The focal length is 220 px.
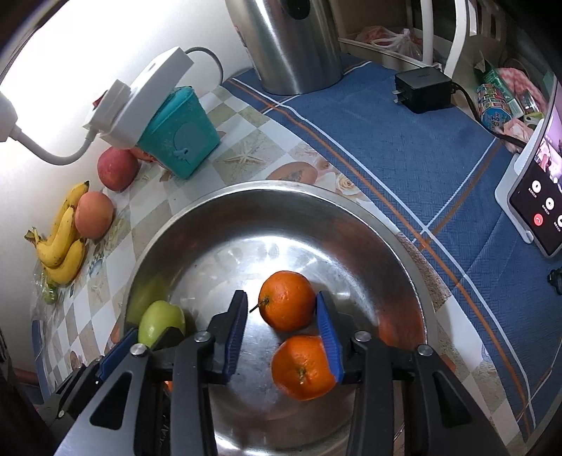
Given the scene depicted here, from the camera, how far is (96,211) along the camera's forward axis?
0.221m

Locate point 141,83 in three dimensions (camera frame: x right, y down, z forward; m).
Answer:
(-0.125, -0.143, 0.124)

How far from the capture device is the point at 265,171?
195 millimetres

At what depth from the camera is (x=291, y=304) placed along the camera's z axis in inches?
4.32

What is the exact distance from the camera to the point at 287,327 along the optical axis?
0.366 ft

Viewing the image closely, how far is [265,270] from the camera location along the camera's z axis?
0.522 feet

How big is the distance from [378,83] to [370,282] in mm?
263

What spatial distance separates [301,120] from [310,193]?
0.128m

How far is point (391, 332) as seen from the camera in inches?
4.36

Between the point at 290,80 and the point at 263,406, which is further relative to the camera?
the point at 290,80

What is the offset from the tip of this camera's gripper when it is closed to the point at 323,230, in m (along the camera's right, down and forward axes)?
(0.028, -0.043, 0.013)

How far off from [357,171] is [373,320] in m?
0.119

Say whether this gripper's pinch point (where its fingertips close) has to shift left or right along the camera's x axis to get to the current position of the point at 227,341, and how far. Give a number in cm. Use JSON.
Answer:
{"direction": "left", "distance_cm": 2.2}

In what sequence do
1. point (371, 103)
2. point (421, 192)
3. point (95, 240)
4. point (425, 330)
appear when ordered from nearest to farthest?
point (425, 330) < point (421, 192) < point (371, 103) < point (95, 240)

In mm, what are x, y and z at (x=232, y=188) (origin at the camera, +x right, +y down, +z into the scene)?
(-36, -40, 155)

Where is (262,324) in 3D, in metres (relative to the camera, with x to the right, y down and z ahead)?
(-0.012, 0.060, 0.146)

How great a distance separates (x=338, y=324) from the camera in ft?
0.288

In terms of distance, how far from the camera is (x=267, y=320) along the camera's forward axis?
11.5 cm

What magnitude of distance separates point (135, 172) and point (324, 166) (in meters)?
0.292

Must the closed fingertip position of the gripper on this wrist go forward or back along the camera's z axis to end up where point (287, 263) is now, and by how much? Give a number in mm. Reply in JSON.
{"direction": "forward", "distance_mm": 27}

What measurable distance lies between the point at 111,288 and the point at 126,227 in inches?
3.27

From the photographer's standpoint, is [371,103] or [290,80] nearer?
[371,103]

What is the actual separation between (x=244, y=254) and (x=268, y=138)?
0.128m

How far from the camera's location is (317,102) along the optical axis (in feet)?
0.712

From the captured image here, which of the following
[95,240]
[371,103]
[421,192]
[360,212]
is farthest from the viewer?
[95,240]

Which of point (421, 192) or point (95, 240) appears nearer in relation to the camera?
point (421, 192)

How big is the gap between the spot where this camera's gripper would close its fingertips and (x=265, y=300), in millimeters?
17
